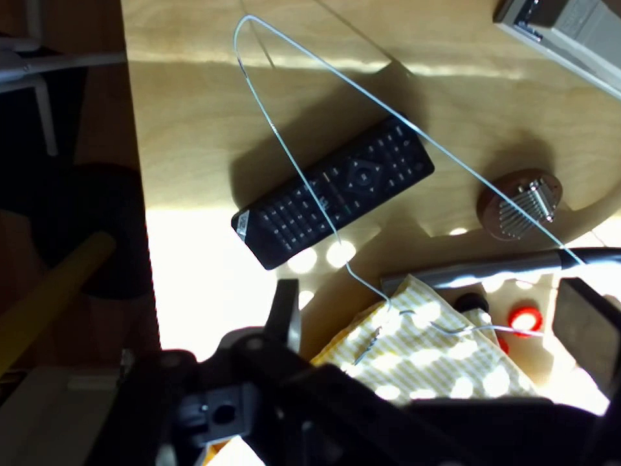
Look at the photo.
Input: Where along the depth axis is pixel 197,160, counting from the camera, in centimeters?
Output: Somewhere near 38.5 cm.
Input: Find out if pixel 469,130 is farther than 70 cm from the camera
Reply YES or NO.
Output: NO
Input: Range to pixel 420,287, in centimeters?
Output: Around 39.4 cm.
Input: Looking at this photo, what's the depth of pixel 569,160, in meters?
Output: It's 0.382 m away.
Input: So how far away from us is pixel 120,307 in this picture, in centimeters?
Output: Roughly 134.2 cm from the viewpoint.
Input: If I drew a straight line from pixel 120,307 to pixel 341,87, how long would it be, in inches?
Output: Somewhere around 45.9 in.
